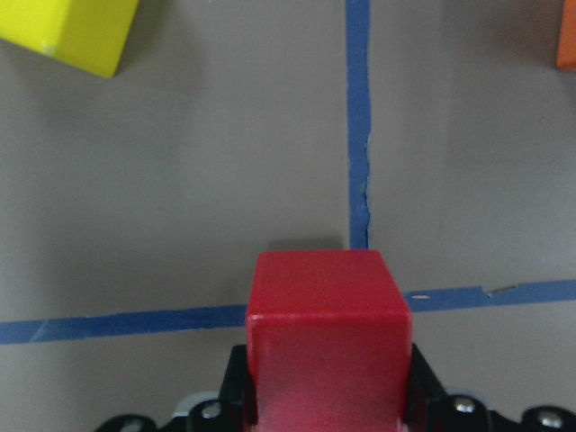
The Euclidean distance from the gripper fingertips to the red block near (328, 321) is 43 mm.
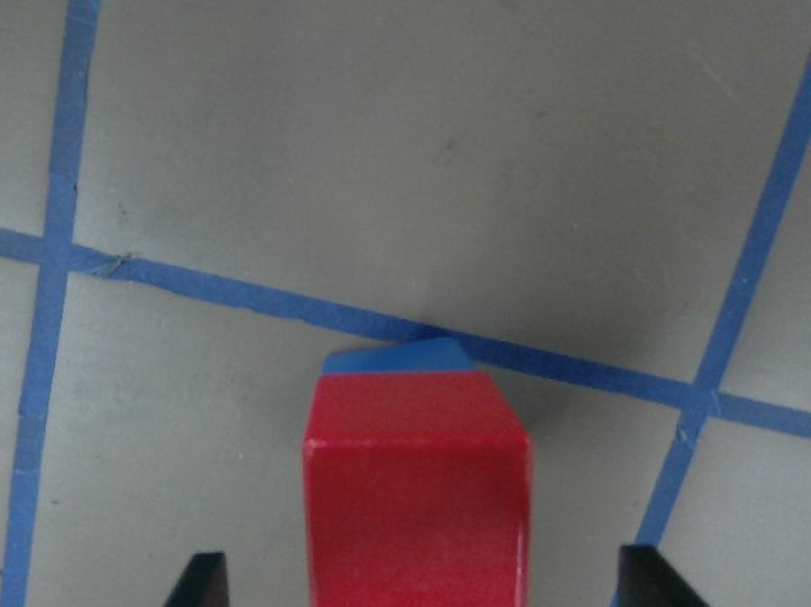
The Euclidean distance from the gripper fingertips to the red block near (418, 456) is 38 mm.
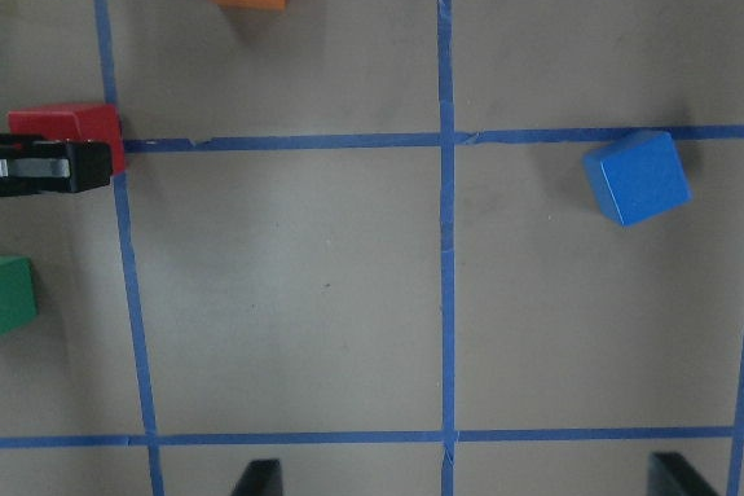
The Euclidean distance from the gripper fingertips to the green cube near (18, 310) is 429 mm.
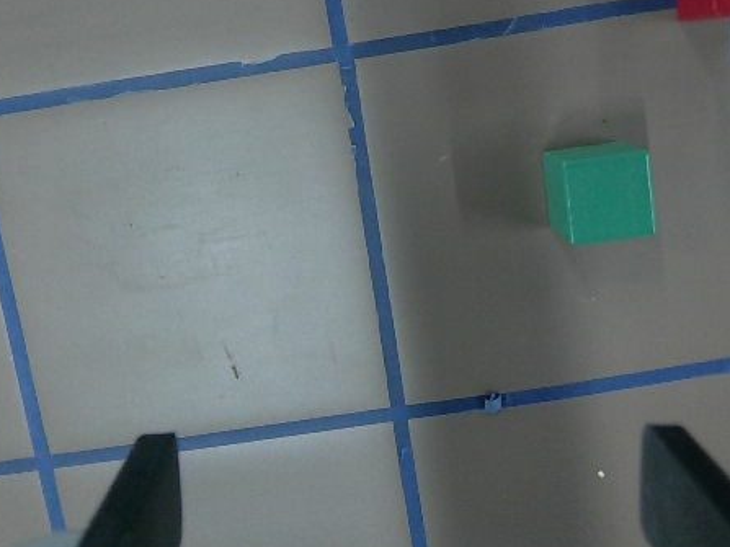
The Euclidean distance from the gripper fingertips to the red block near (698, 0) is 362 mm.
